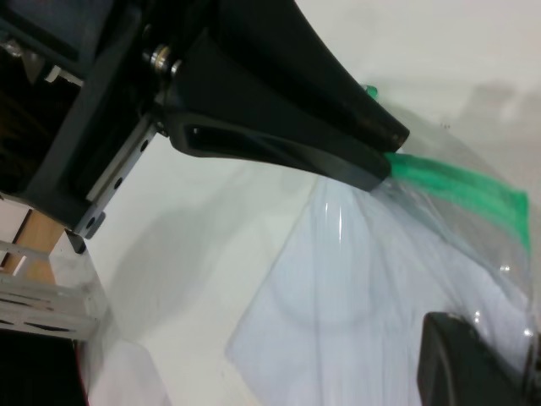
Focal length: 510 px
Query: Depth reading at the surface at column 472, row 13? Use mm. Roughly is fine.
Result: 343 millimeters
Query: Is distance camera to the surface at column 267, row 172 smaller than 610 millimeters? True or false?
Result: true
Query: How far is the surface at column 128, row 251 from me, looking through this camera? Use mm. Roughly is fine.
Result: 552 millimeters
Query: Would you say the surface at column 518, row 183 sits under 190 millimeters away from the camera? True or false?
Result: false
